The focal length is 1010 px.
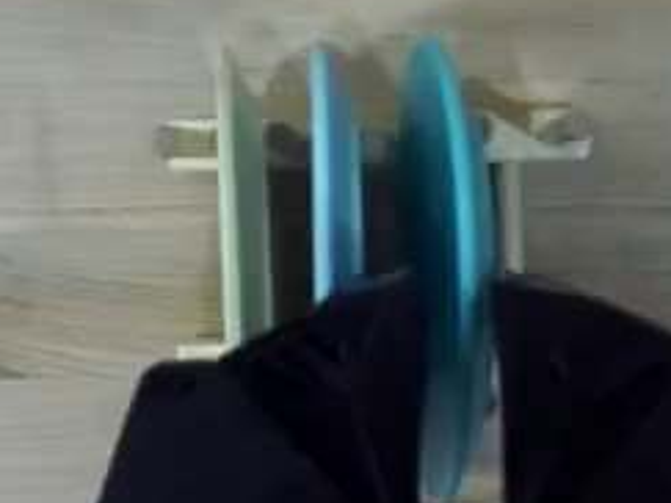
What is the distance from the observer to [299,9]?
1.037 ft

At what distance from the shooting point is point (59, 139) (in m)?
0.325

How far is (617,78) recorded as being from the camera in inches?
12.24

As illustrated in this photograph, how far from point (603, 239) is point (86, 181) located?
0.535 ft

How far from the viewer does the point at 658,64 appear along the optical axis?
0.310 metres

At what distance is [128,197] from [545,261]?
133 mm

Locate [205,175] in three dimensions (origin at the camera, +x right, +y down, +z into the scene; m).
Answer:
(-0.040, -0.024, 0.323)

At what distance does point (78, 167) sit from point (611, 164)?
0.548 ft

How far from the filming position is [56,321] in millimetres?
329

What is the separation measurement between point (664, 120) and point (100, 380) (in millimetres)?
196

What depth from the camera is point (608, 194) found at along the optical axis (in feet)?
1.031

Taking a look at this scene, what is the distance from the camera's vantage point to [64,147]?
325 mm

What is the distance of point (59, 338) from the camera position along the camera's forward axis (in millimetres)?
330

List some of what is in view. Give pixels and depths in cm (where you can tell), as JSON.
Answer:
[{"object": "dish rack", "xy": [194, 164], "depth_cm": 30.7}, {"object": "sky-blue plate", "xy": [440, 241]}]

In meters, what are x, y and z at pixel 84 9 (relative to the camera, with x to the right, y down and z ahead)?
(-0.076, -0.075, 0.321)
